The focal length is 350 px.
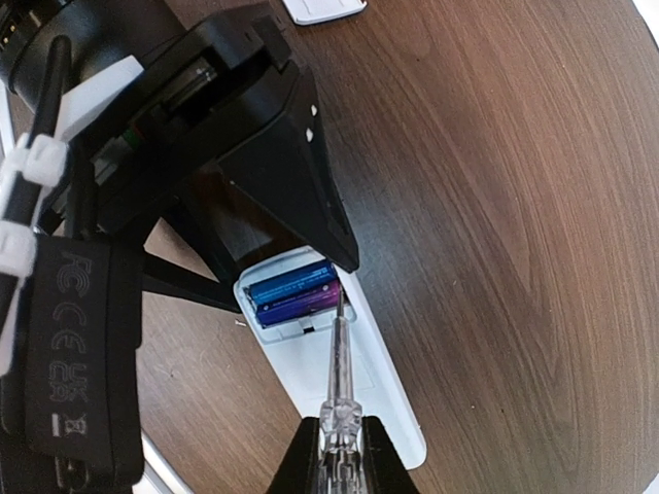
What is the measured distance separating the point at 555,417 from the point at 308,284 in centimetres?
26.0

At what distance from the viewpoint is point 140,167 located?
0.078m

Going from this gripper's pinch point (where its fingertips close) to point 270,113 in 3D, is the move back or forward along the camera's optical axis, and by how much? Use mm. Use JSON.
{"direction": "back", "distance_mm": 20}

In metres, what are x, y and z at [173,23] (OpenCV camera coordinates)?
(-0.049, -0.067, 0.083)

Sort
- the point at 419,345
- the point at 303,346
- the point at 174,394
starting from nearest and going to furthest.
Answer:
1. the point at 303,346
2. the point at 174,394
3. the point at 419,345

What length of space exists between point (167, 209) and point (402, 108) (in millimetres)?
147

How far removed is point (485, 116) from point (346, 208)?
0.121 meters

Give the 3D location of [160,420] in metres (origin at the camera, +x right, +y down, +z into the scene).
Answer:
(-0.104, 0.105, 0.173)

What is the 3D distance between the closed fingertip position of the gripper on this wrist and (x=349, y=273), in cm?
6.4

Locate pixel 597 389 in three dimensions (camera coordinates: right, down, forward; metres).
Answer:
(0.253, 0.139, 0.249)

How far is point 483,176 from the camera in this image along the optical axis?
8.44 inches

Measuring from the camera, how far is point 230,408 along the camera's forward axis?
18.2cm

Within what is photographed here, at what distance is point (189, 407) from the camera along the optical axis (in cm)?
17.7

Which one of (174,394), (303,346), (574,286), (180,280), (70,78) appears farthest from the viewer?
(574,286)

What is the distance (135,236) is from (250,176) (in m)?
0.064

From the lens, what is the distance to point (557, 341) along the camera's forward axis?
0.762 ft

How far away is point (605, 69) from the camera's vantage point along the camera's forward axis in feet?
0.829

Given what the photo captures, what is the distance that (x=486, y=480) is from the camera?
0.728 feet

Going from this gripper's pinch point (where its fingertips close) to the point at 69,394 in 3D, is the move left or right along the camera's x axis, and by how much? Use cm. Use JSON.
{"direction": "left", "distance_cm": 4.1}

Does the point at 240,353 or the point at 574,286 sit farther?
the point at 574,286

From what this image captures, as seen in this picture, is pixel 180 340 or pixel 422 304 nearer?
pixel 180 340

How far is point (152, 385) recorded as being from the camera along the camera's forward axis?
0.566 feet

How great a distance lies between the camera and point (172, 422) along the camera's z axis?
0.572 ft

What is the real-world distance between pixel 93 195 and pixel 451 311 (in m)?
0.200

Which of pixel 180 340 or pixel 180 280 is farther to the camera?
pixel 180 340

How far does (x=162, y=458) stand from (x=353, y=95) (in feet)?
0.836

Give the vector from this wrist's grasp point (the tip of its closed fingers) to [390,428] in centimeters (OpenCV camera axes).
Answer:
(2.6, 3.5, 6.0)
